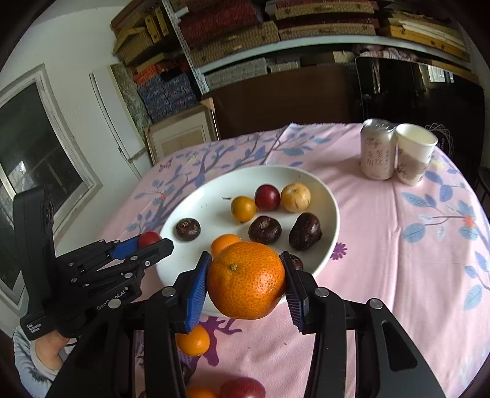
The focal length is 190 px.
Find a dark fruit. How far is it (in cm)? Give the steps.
Pixel: (266, 230)
Opposite edges: (250, 226), (280, 234)
Span in pixels = √((280 - 250)² + (234 - 226)²) = 31 px
Real span ≈ 4.0 cm
Distance from the camera = focal length · real span / span in pixels = 190 · 4.0 / 31 = 24.5 cm
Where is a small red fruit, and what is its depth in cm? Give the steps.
Pixel: (268, 197)
Opposite edges: (267, 184), (267, 211)
Span in pixels = 211 - 184 = 27 px
Real span ≈ 3.8 cm
Distance from the camera = focal length · real span / span in pixels = 190 · 3.8 / 27 = 26.7 cm
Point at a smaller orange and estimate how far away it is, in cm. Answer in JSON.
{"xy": [194, 343], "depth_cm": 14.6}
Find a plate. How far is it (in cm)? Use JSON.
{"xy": [208, 205], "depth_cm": 33.5}
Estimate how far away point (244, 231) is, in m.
0.268
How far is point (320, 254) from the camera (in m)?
0.177
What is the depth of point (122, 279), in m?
0.108
